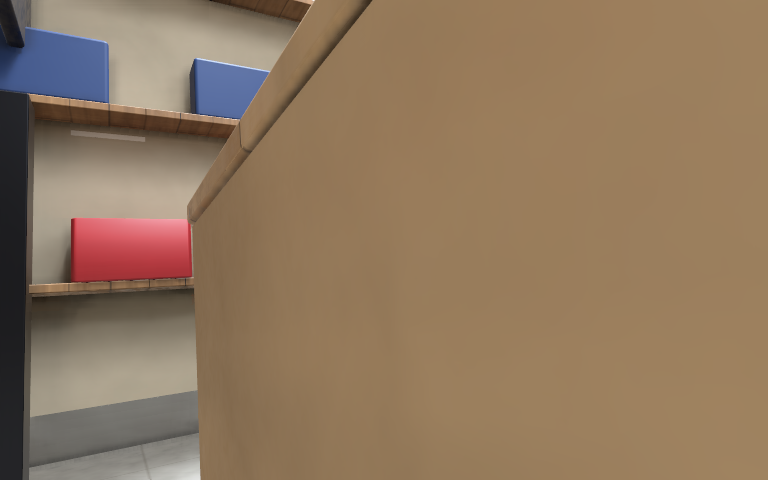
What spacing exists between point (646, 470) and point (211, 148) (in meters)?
2.063

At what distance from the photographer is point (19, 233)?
1438 millimetres

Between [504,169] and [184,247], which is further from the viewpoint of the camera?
[184,247]

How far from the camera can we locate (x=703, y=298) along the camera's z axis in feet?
0.546

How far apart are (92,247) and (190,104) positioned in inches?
29.35

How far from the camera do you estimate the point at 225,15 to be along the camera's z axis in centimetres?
213.3

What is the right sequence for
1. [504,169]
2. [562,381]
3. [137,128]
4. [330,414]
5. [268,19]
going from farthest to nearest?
[268,19] > [137,128] > [330,414] > [504,169] > [562,381]

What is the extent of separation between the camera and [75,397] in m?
1.619

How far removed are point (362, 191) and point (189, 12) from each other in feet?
6.884

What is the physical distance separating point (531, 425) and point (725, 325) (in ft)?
0.353

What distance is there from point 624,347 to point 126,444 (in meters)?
2.602

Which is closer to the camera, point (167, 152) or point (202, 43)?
point (167, 152)

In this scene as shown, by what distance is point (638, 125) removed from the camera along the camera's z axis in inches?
7.34

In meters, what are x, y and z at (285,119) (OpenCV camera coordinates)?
(-0.119, -0.145, 0.557)

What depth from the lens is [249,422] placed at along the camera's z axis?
71.1cm

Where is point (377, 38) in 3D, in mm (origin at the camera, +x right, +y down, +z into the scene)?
(-5, -159, 366)

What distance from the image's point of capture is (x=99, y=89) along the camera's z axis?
1.700 metres

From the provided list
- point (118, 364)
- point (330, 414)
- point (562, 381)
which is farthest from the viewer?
point (118, 364)

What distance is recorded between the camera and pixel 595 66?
7.98 inches

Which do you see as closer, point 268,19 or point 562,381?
point 562,381

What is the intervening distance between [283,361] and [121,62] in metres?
1.827

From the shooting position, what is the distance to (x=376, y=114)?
368mm

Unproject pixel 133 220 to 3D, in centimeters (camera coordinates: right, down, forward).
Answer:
(-89.7, -7.0, 165.8)
